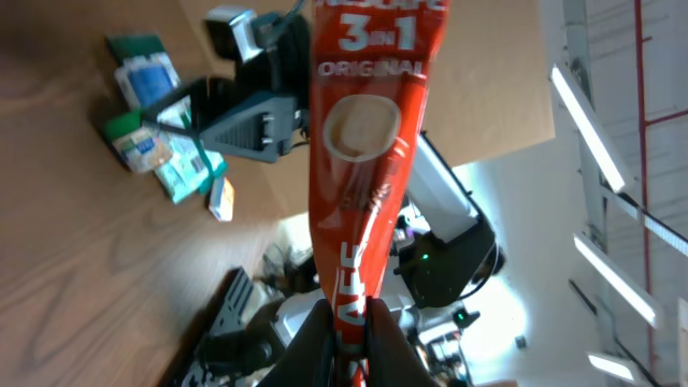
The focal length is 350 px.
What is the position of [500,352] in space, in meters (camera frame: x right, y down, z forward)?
(1.928, 1.994, 4.356)

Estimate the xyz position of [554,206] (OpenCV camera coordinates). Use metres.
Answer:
(2.115, 0.138, 3.543)

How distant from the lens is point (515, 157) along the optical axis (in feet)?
11.19

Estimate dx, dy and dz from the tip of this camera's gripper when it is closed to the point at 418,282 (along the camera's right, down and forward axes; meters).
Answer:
(0.087, 0.073, 0.325)

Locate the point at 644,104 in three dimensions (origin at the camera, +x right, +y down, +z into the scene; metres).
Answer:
(2.233, -0.665, 2.593)

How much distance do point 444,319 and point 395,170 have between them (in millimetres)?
1847

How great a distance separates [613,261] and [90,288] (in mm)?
3987

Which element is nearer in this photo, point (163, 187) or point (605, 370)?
point (163, 187)

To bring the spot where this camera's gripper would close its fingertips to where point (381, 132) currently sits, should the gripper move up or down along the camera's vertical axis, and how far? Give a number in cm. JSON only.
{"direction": "up", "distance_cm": 4.8}

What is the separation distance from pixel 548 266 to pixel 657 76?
2.09 meters

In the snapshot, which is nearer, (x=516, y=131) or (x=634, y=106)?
(x=516, y=131)

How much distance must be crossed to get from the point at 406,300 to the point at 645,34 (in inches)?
122.59

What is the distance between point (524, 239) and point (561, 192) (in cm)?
60.4

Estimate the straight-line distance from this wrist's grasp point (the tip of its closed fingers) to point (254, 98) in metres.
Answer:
0.24

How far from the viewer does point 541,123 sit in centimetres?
88.2

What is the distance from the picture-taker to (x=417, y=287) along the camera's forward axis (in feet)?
1.39

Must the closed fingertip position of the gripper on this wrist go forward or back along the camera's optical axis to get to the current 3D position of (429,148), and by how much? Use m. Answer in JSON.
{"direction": "forward", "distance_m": 0.314}

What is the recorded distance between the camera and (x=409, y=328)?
180.1cm

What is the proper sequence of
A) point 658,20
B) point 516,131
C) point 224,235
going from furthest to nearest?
1. point 658,20
2. point 516,131
3. point 224,235

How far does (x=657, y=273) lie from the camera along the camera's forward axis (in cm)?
314.8

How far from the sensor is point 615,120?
2.75 m

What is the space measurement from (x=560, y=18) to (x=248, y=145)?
138.65 inches

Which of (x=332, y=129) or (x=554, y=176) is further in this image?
(x=554, y=176)

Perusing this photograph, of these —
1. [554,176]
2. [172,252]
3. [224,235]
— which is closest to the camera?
[172,252]

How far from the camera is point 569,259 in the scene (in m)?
3.75

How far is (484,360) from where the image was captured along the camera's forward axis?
14.582 ft

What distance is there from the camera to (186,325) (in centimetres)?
55.1
